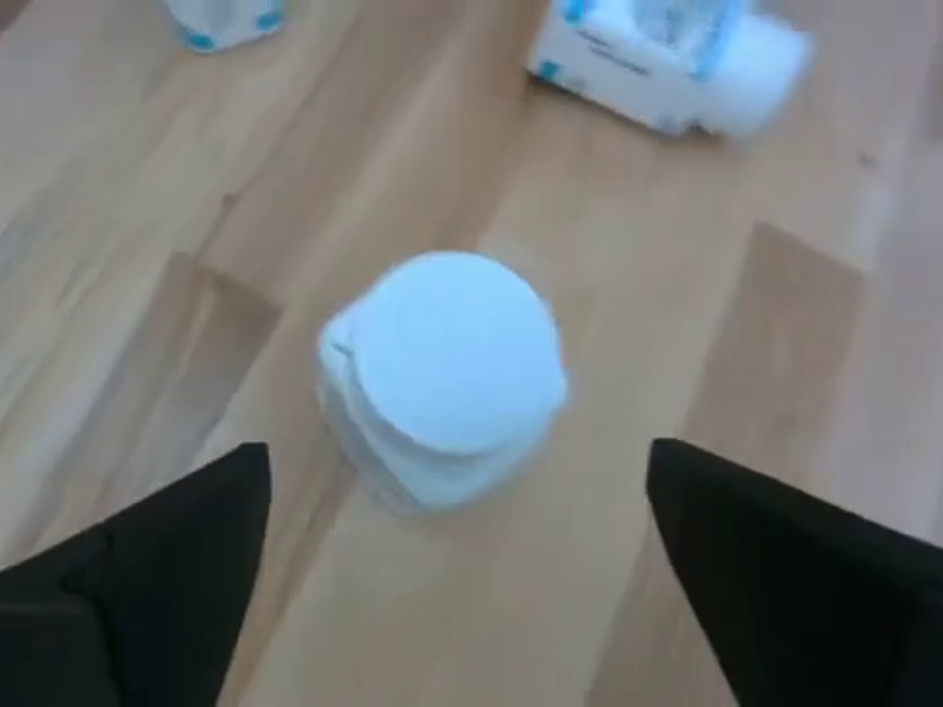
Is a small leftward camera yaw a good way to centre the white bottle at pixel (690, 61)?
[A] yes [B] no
B
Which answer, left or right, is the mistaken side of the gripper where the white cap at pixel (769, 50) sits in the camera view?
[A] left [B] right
A
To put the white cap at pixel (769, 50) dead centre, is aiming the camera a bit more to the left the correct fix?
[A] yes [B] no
B
